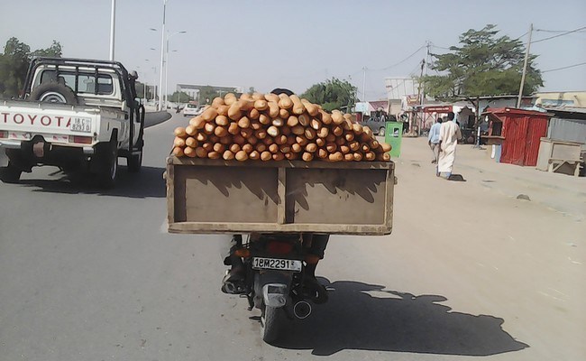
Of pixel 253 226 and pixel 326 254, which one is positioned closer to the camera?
pixel 253 226

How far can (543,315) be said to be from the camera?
5.22m

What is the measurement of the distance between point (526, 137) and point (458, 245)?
16235 millimetres

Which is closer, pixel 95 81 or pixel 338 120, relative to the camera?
pixel 338 120

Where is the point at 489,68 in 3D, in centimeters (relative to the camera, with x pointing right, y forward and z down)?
(1532, 4597, -873)

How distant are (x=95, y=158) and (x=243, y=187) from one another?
720 centimetres

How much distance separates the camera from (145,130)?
33.6 metres

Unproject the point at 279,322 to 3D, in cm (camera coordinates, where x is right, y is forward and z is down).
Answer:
(-9, 407, 98)

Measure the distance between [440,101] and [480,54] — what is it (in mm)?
4812

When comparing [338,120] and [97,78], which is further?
[97,78]

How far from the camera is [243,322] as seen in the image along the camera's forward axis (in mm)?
4617

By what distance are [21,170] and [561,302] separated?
919 centimetres

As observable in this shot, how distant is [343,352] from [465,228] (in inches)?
217

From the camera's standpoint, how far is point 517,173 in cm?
1834

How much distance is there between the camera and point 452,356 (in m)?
4.13

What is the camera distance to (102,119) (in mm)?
9750

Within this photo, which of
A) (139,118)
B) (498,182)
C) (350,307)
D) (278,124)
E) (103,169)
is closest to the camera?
(278,124)

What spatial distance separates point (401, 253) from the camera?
745cm

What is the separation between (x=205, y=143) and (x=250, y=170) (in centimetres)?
34

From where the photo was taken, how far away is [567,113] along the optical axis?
86.8ft

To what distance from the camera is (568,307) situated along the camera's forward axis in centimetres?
550

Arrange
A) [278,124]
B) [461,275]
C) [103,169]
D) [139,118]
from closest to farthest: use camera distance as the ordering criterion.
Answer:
[278,124], [461,275], [103,169], [139,118]

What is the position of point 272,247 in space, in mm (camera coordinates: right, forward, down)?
(-144, 4191, 476)
